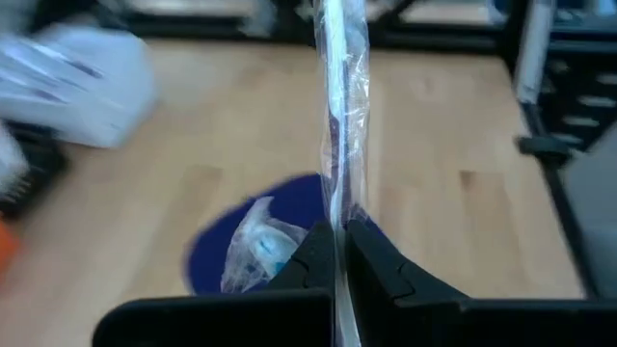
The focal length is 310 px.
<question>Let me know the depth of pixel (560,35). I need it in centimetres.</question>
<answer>49.1cm</answer>
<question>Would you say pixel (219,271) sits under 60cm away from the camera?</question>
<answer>Yep</answer>
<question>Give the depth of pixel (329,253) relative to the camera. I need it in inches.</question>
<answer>3.1in</answer>
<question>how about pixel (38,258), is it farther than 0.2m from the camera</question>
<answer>Yep</answer>
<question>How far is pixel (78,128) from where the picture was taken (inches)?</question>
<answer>14.7in</answer>
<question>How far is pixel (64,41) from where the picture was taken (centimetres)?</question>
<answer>45.7cm</answer>
